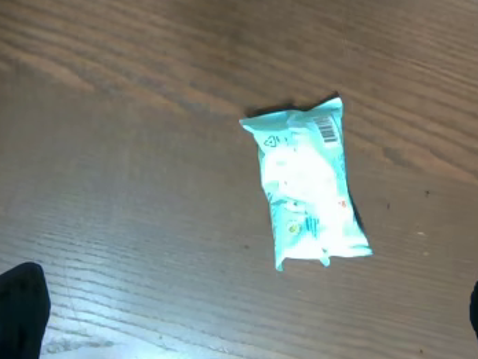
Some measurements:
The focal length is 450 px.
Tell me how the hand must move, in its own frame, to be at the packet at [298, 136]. right 3.1 centimeters / down 7.8 centimeters / forward 22.8 centimeters
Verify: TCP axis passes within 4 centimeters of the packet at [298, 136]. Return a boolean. false
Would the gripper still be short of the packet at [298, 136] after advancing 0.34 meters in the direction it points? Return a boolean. false
